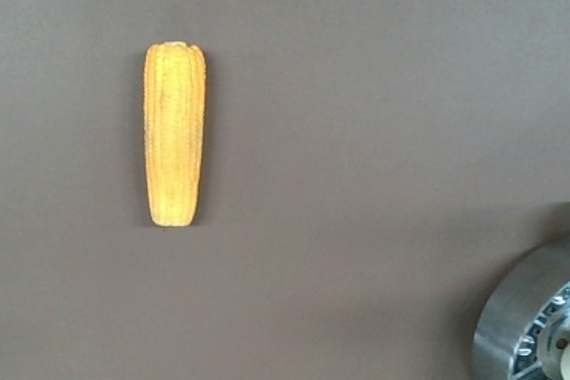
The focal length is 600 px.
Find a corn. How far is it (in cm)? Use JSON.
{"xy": [172, 63], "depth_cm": 48.0}
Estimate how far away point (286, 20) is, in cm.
51.7
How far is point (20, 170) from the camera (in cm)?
54.0
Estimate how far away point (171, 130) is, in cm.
49.2
